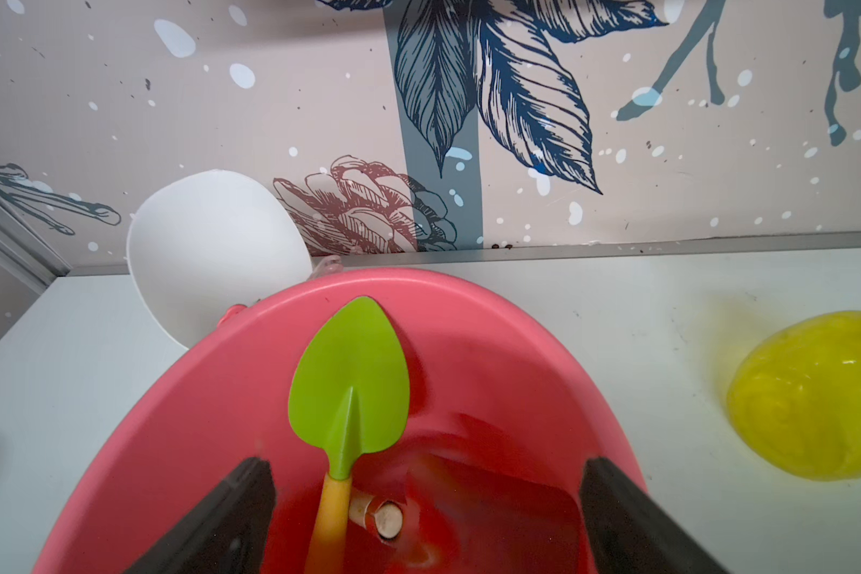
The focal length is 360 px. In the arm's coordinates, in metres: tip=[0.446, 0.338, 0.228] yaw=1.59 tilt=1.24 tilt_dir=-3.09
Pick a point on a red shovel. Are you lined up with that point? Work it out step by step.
Red shovel: pixel (491, 508)
Going straight down, the gripper lands at: (449, 549)
Offset right in the image: about 0.019 m
Offset up in the image: about 0.014 m
Image right, in the arm's axes = (cos(yaw), sin(yaw)) = (cos(1.59), sin(1.59)) = (-0.019, 1.000)
Image up, in the arm's axes = (-sin(yaw), cos(yaw)) = (-1.000, -0.019)
Move = offset right * image right + offset up * image up = 0.019 * (-0.019, 1.000) + 0.014 * (-1.000, -0.019) = (-0.014, 0.019) m
New position = tip + move = (0.446, 0.338) + (-0.014, 0.019) = (0.432, 0.357) m
Length of the move = sqrt((-0.014)^2 + 0.019^2) = 0.024 m
Lined up (within 0.02 m)? 0.024 >= 0.02, so no
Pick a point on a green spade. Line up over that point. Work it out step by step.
Green spade: pixel (352, 380)
Going straight down, the gripper lands at: (449, 549)
Offset right in the image: about -0.057 m
Offset up in the image: about 0.078 m
Image right, in the arm's axes = (cos(yaw), sin(yaw)) = (cos(1.59), sin(1.59)) = (-0.019, 1.000)
Image up, in the arm's axes = (-sin(yaw), cos(yaw)) = (-1.000, -0.019)
Move = offset right * image right + offset up * image up = -0.057 * (-0.019, 1.000) + 0.078 * (-1.000, -0.019) = (-0.077, -0.058) m
New position = tip + move = (0.446, 0.338) + (-0.077, -0.058) = (0.369, 0.280) m
Length of the move = sqrt((-0.077)^2 + (-0.058)^2) = 0.096 m
Already lined up (within 0.02 m)? 0.096 >= 0.02, so no
